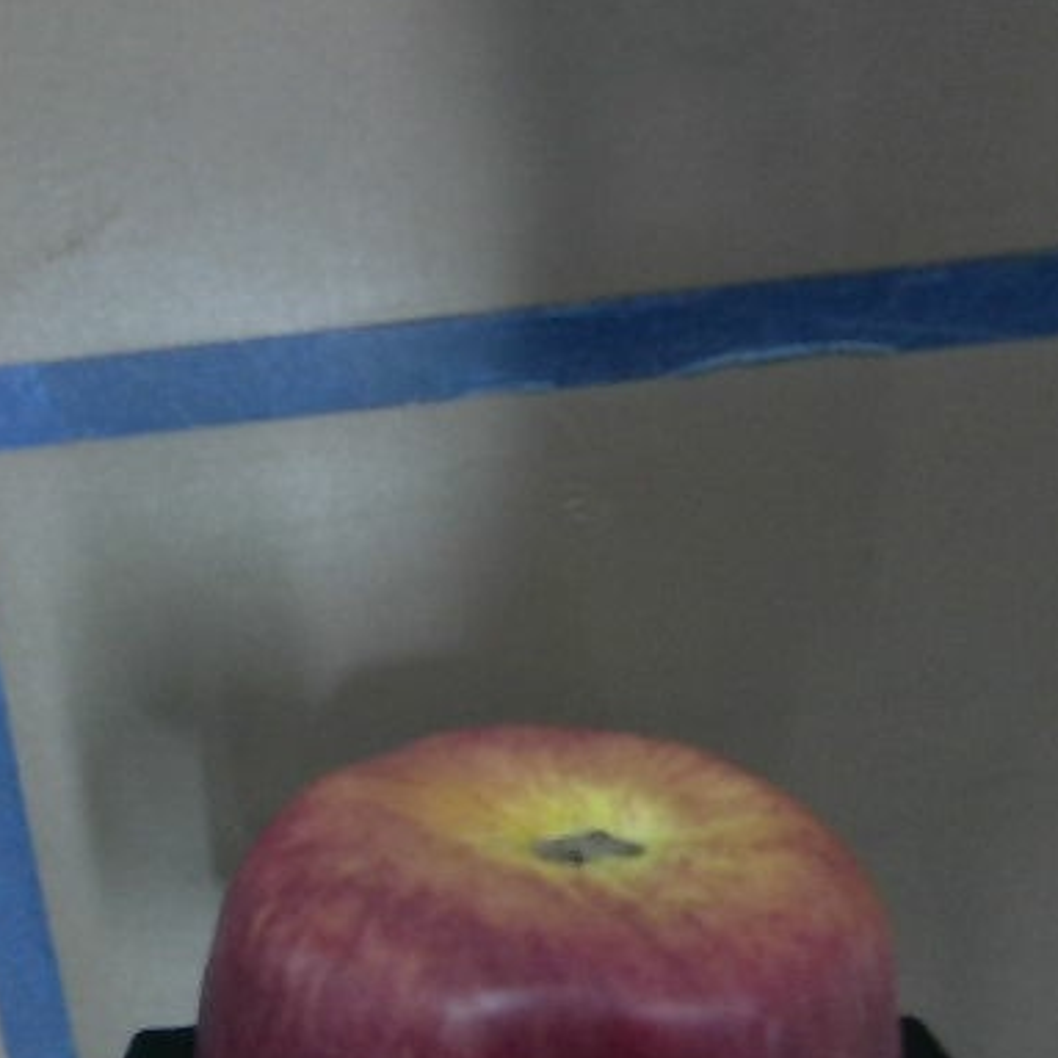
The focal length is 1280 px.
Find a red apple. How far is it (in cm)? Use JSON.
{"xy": [553, 1020], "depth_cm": 11.0}
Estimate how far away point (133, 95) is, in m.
0.145
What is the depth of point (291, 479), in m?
0.157
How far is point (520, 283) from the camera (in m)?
0.150
